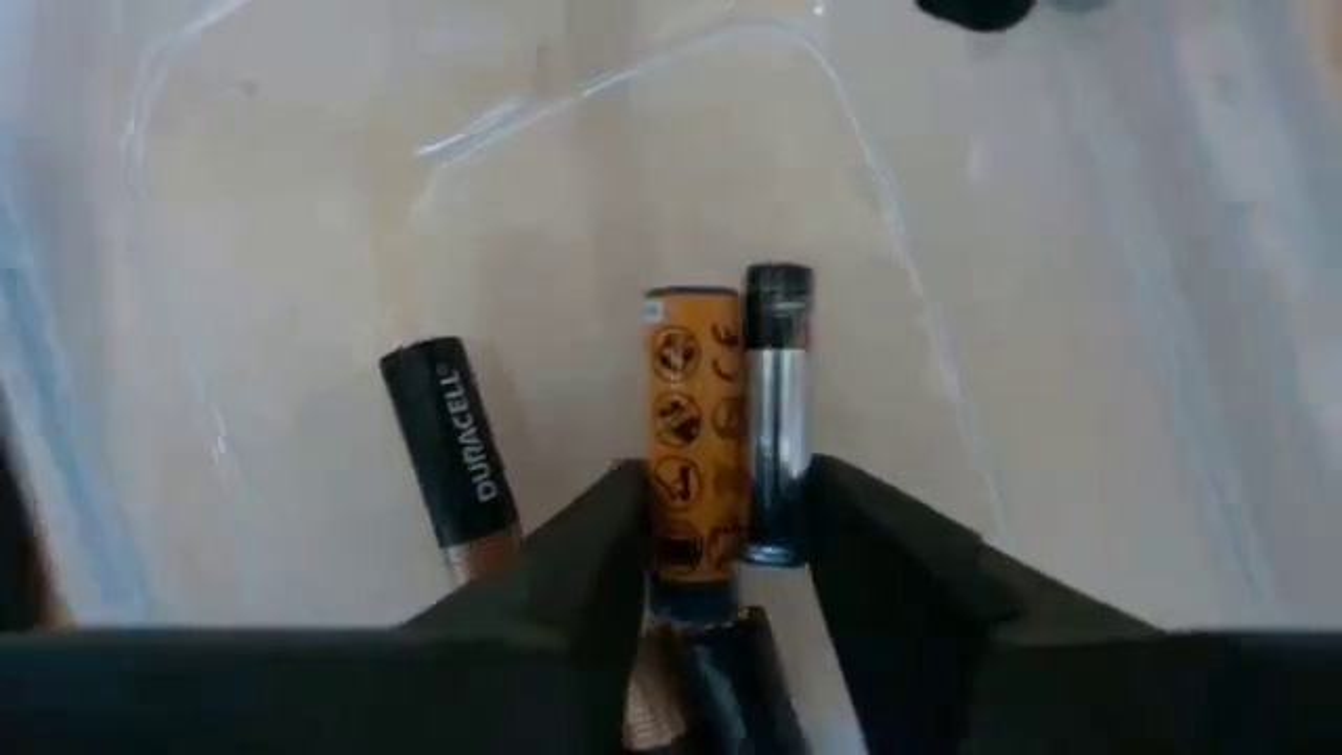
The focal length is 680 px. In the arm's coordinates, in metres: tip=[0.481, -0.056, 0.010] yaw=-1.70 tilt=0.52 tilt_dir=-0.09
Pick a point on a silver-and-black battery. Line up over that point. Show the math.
Silver-and-black battery: at (776, 410)
Where the gripper would land: (734, 493)
Offset right in the image ≈ 0.006 m
Offset up in the image ≈ 0.012 m
Image right, in the arm's axes = (cos(yaw), sin(yaw)) = (cos(-1.70), sin(-1.70)) = (-0.129, -0.992)
Image up, in the arm's axes = (-sin(yaw), cos(yaw)) = (0.992, -0.129)
Move = offset right × image right + offset up × image up = 0.006 × (-0.129, -0.992) + 0.012 × (0.992, -0.129) = (0.011, -0.007) m
Goal = tip + move = (0.481, -0.056) + (0.011, -0.007) = (0.492, -0.063) m
Length of the move = √(0.011² + (-0.007)²) = 0.013 m
Already lined up (within 0.02 m)? 0.013 < 0.02, so yes
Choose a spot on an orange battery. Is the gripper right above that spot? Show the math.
Orange battery: at (688, 454)
Where the gripper would land: (734, 493)
Offset right in the image ≈ -0.008 m
Offset up in the image ≈ 0.005 m
Image right, in the arm's axes = (cos(yaw), sin(yaw)) = (cos(-1.70), sin(-1.70)) = (-0.129, -0.992)
Image up, in the arm's axes = (-sin(yaw), cos(yaw)) = (0.992, -0.129)
Move = offset right × image right + offset up × image up = -0.008 × (-0.129, -0.992) + 0.005 × (0.992, -0.129) = (0.006, 0.007) m
Goal = tip + move = (0.481, -0.056) + (0.006, 0.007) = (0.487, -0.049) m
Length of the move = √(0.006² + 0.007²) = 0.009 m
Lined up (within 0.02 m)? 0.009 < 0.02, so yes
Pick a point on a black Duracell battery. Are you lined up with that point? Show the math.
Black Duracell battery: at (456, 456)
Where the gripper would land: (734, 493)
Offset right in the image ≈ -0.045 m
Offset up in the image ≈ 0.006 m
Image right, in the arm's axes = (cos(yaw), sin(yaw)) = (cos(-1.70), sin(-1.70)) = (-0.129, -0.992)
Image up, in the arm's axes = (-sin(yaw), cos(yaw)) = (0.992, -0.129)
Move = offset right × image right + offset up × image up = -0.045 × (-0.129, -0.992) + 0.006 × (0.992, -0.129) = (0.012, 0.044) m
Goal = tip + move = (0.481, -0.056) + (0.012, 0.044) = (0.493, -0.012) m
Length of the move = √(0.012² + 0.044²) = 0.046 m
Lined up (within 0.02 m)? 0.046 ≥ 0.02, so no
